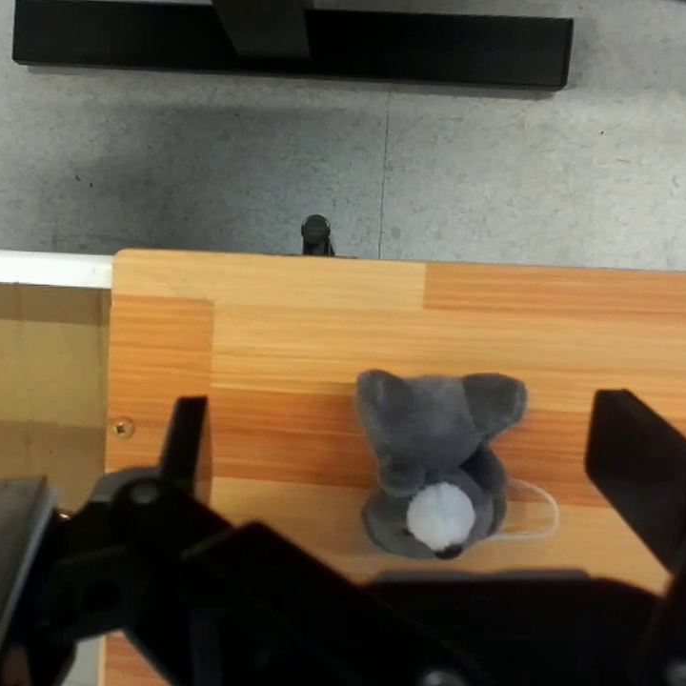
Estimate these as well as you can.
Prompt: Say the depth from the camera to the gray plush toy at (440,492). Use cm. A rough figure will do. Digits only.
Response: 21

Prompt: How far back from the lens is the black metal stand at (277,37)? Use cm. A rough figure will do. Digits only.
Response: 69

